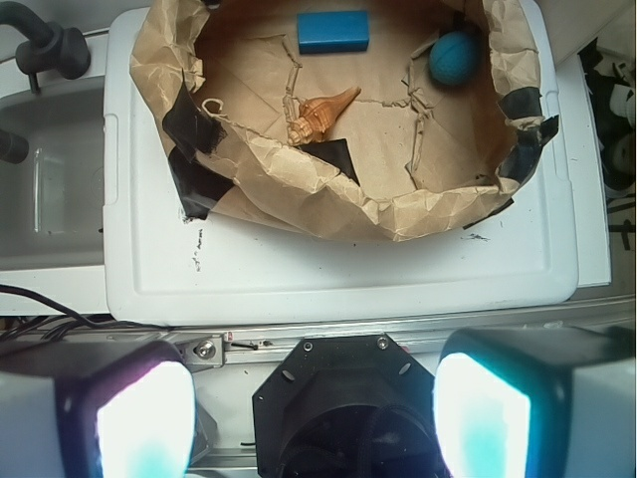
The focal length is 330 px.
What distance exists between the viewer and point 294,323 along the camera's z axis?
28.1 centimetres

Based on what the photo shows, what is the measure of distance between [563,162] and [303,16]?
0.896 feet

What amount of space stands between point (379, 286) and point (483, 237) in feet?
0.332

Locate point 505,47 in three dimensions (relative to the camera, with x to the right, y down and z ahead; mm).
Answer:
(125, -121, 189)

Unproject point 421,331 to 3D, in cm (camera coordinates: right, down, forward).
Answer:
(10.2, 7.5, 28.0)

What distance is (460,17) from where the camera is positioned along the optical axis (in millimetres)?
260

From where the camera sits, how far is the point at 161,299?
0.282 meters

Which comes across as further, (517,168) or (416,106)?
(416,106)

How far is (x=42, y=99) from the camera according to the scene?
0.296 metres

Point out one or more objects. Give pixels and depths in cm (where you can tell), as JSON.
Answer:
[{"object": "nest", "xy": [328, 204]}, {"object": "blue ball", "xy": [455, 56], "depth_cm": 25.4}]

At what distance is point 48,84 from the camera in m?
0.297

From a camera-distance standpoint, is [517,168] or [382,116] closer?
[517,168]

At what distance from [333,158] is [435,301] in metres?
0.148

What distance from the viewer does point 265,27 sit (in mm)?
292

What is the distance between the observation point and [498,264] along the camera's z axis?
281 mm

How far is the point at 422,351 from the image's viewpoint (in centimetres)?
27.9

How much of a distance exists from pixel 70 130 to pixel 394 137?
0.301 meters
